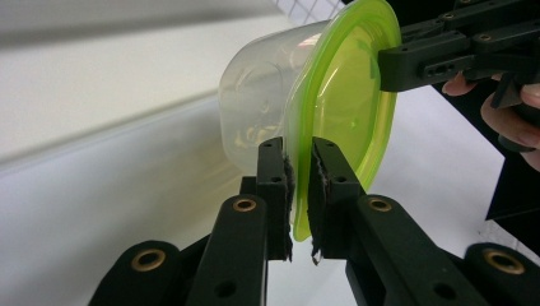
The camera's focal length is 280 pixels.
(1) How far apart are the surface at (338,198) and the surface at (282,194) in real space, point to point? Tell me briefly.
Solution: Straight-line distance, the surface at (338,198) to the surface at (282,194): 1.6 centimeters.
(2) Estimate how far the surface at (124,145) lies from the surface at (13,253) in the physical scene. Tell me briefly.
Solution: distance from the surface at (13,253) to the surface at (124,145) is roughly 8.2 centimeters
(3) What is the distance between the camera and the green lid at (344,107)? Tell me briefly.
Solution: The green lid at (344,107) has a depth from the camera of 14.2 centimeters.
